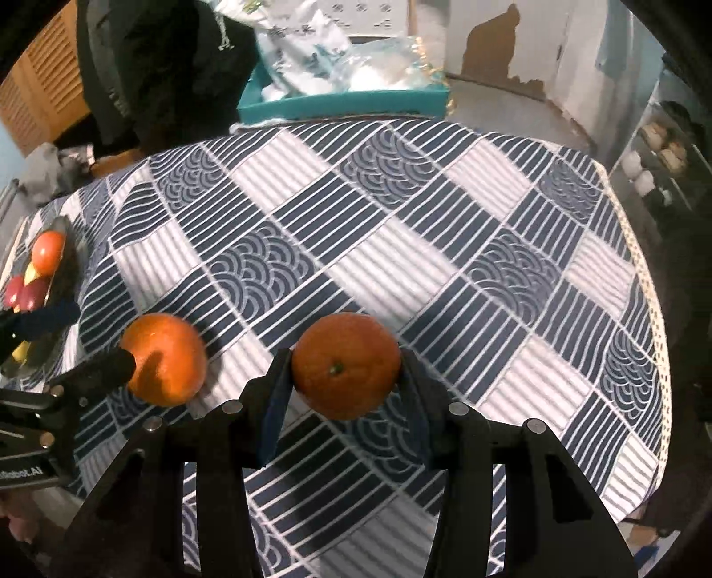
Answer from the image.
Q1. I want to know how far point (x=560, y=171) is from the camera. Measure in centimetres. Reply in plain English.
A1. In camera coordinates, point (x=560, y=171) has a depth of 21.8cm.

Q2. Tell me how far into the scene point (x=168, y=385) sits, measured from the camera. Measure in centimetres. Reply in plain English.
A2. Looking through the camera, point (x=168, y=385) is about 13.1cm away.

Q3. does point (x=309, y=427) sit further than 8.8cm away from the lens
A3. yes

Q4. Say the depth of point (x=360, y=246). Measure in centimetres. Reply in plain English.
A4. Point (x=360, y=246) is at a depth of 21.3cm.

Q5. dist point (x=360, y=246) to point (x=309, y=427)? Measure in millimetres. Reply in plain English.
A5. The real-world distance between point (x=360, y=246) and point (x=309, y=427) is approximately 138mm.

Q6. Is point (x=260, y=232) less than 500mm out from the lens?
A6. yes

